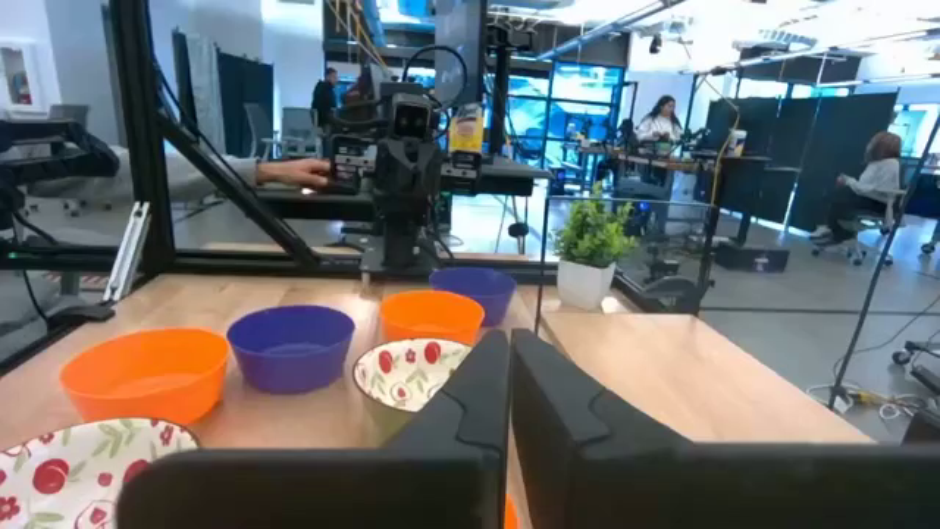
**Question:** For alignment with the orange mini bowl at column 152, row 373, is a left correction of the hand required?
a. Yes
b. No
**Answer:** a

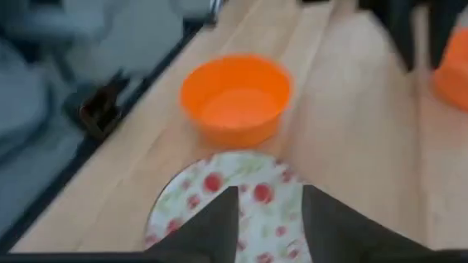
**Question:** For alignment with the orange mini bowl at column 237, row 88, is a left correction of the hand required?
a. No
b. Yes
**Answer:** b

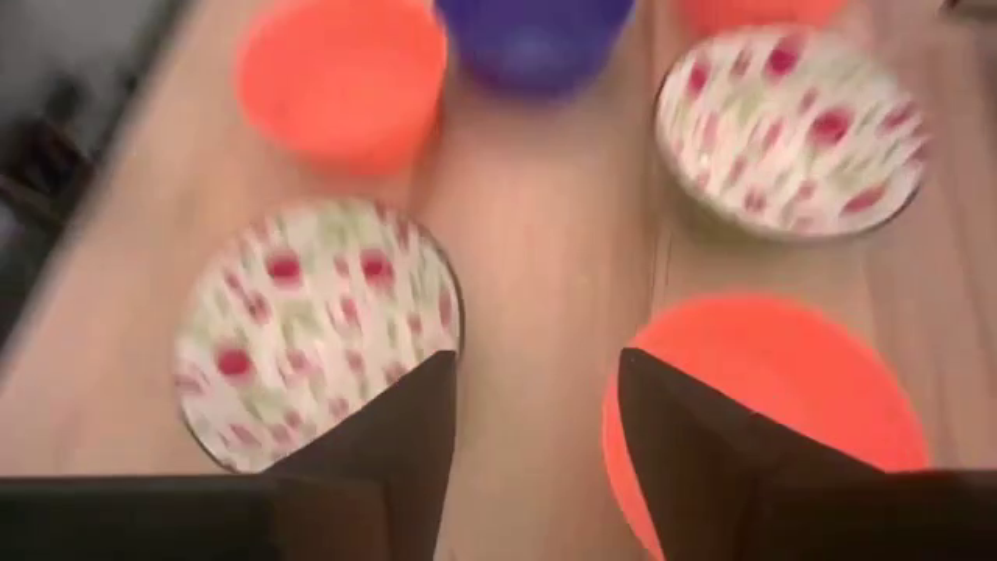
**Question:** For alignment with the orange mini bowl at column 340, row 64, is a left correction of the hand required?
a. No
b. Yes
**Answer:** b

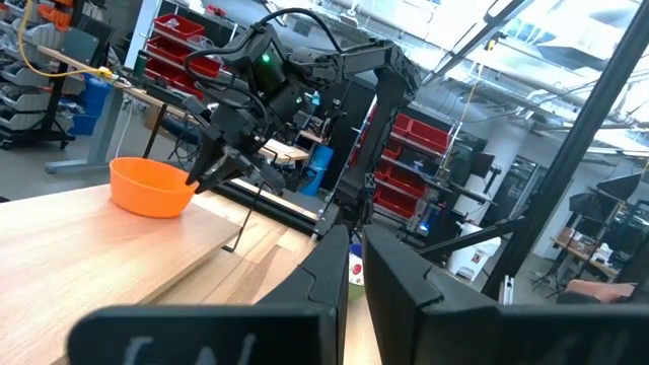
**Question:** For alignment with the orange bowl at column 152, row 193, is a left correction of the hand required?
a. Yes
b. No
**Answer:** a

